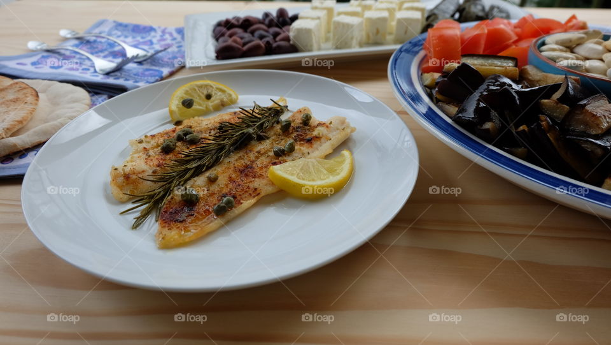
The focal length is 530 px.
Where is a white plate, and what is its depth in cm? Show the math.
Position in the image: (244, 239)
Edges: (25, 210), (416, 172)
Size in pixels = √((416 − 25)² + (210 − 172)²) = 393 px
Physical size ≈ 24.9 cm
Distance = focal length × physical size / size in pixels = 530 × 24.9 / 393 = 33.6 cm
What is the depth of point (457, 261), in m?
0.320
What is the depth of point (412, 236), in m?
0.337
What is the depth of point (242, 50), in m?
0.552
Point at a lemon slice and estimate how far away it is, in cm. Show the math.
Position in the image: (313, 175)
Edges: (272, 181), (353, 169)
Size in pixels = √((353 − 272)² + (181 − 169)²) = 82 px
Physical size ≈ 5.5 cm
Distance = focal length × physical size / size in pixels = 530 × 5.5 / 82 = 35.5 cm
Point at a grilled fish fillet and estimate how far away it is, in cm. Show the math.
Position in the image: (245, 178)
Edges: (155, 235), (338, 117)
Size in pixels = √((338 − 155)² + (235 − 117)²) = 218 px
Physical size ≈ 14.8 cm
Distance = focal length × physical size / size in pixels = 530 × 14.8 / 218 = 36.0 cm
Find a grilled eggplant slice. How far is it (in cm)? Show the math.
Position in the image: (489, 70)
Edges: (443, 66), (519, 73)
Size in pixels = √((519 − 443)² + (73 − 66)²) = 76 px
Physical size ≈ 5.6 cm
Distance = focal length × physical size / size in pixels = 530 × 5.6 / 76 = 39.1 cm
